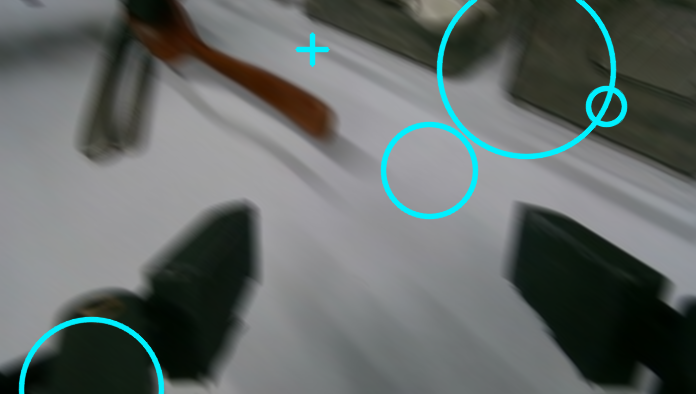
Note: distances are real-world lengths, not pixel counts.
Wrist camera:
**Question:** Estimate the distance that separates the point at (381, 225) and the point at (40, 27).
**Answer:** 37.1 centimeters

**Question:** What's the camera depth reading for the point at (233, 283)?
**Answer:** The depth is 7.7 centimeters.

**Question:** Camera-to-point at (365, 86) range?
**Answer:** Depth: 21.3 centimeters.

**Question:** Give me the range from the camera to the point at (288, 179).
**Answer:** The point at (288, 179) sits about 17.1 centimeters away.

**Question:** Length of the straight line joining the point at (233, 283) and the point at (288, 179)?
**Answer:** 9.8 centimeters or so.

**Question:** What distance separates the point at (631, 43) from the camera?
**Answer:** It's 21.3 centimeters away.

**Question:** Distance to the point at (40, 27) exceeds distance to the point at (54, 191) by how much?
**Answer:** 13.4 centimeters farther.

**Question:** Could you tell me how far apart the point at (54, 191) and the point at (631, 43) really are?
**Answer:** Best guess: 33.5 centimeters.

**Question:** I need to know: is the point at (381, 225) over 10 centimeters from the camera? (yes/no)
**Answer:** yes

